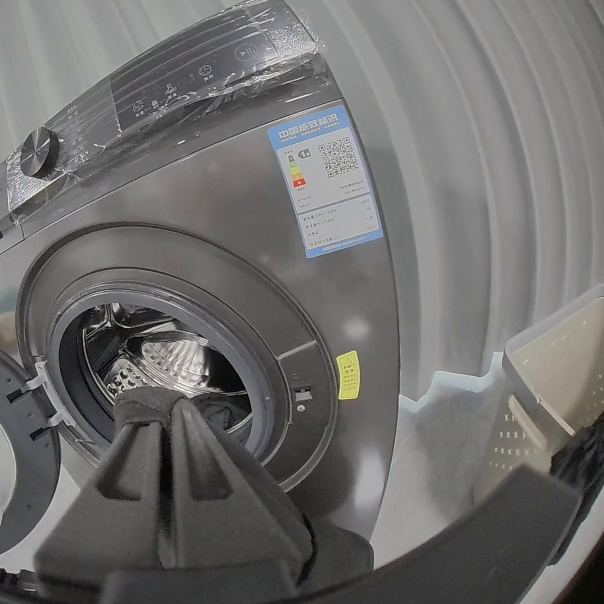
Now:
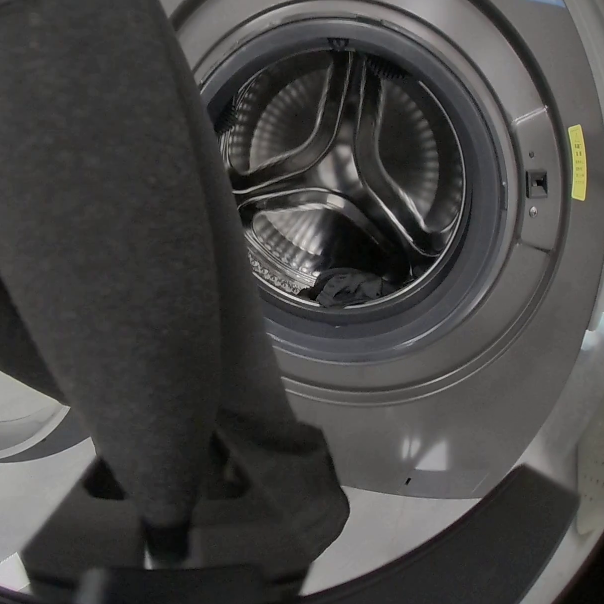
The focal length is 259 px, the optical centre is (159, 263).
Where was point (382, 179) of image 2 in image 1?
hidden
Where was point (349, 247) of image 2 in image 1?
[219, 368]
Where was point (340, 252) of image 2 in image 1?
[213, 372]
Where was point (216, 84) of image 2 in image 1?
[69, 316]
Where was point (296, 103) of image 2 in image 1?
hidden
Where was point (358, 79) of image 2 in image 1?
hidden
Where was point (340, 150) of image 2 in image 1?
hidden
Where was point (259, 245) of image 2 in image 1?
[148, 368]
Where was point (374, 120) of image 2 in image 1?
hidden
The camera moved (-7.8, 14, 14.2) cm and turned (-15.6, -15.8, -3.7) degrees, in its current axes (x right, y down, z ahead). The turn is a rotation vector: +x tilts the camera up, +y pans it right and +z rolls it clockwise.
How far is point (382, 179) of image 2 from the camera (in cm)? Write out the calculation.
Same point in image 1: hidden, so can't triangulate
Estimated depth ≈ 34.5 cm
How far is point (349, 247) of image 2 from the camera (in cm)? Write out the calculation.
Same point in image 1: (219, 368)
Lens distortion: too large to triangulate
Estimated depth ≈ 44.8 cm
